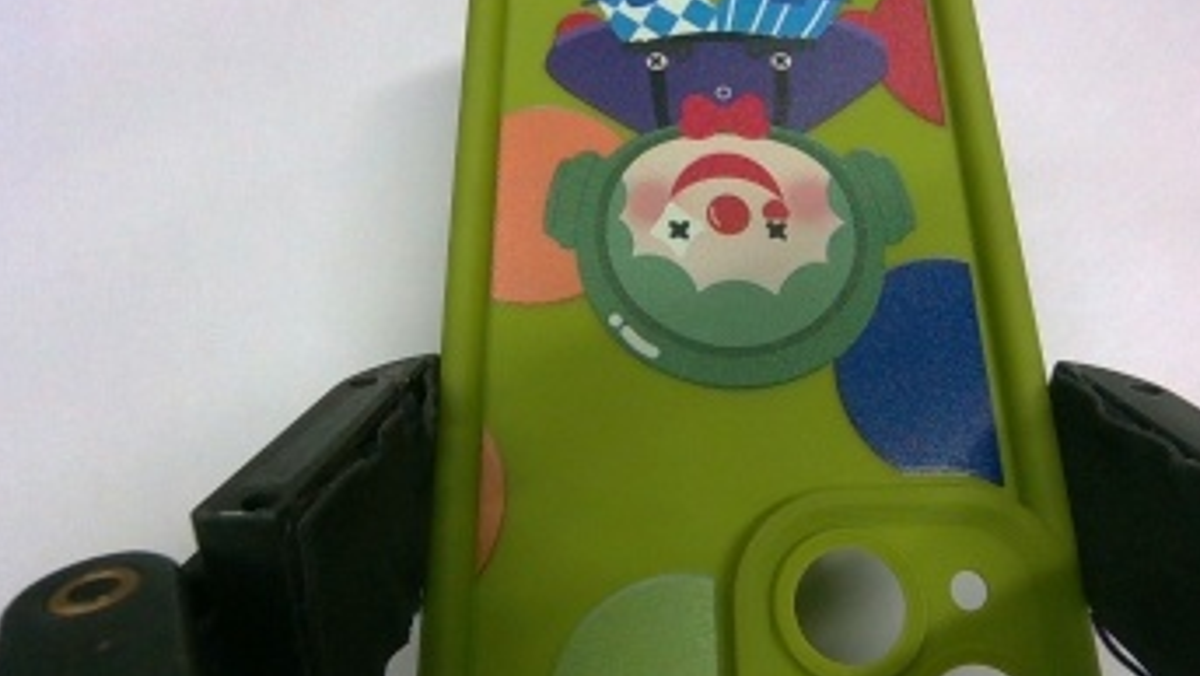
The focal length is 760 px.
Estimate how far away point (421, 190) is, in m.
0.17
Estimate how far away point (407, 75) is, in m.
0.18
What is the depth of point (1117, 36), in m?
0.18
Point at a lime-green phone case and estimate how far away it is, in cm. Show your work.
Position in the image: (757, 597)
Endpoints: (442, 378), (1040, 378)
Span in the image = 1040 - 442 = 598 px
Actual span ≈ 6.8 cm
Depth = focal length · actual span / span in the image = 760 · 6.8 / 598 = 8.6 cm
